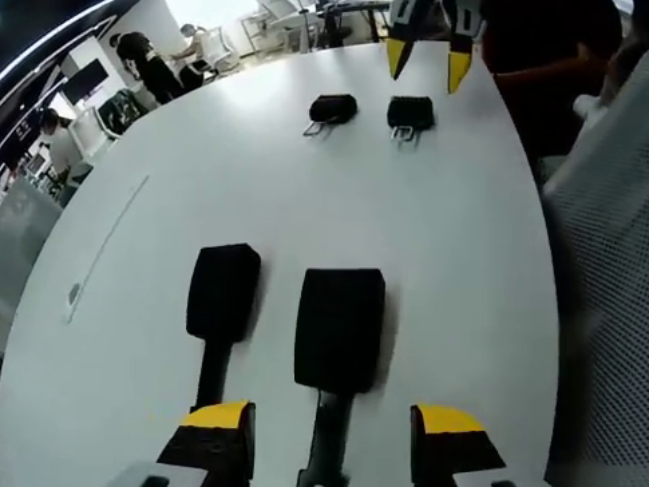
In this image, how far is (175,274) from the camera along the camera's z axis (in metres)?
0.263

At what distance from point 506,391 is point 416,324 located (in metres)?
0.076

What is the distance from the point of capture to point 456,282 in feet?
0.588

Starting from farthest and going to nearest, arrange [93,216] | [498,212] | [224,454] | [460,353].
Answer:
1. [93,216]
2. [498,212]
3. [460,353]
4. [224,454]

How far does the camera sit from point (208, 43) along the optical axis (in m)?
2.846

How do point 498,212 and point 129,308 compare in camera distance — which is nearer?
point 498,212

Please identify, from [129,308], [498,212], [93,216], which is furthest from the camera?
[93,216]

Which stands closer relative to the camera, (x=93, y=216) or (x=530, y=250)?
(x=530, y=250)

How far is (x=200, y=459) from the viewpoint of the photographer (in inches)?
2.32

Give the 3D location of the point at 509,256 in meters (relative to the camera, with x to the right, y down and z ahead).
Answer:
(0.136, 0.007, 0.177)

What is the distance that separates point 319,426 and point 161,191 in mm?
387

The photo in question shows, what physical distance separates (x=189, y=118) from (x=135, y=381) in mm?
550

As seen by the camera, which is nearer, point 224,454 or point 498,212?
point 224,454

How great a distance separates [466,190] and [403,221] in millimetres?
66

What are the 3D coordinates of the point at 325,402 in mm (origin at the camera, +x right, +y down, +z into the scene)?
(1, 97, 155)

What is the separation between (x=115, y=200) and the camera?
44.4cm

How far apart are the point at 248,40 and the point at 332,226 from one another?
4.345 metres

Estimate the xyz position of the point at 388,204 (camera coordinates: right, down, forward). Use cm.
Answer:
(5.4, -3.4, 23.5)

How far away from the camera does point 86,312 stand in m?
0.288

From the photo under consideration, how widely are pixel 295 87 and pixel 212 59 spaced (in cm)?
356.6

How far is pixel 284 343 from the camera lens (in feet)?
0.626

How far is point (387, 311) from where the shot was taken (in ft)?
0.601

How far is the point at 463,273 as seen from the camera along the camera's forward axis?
0.182 m
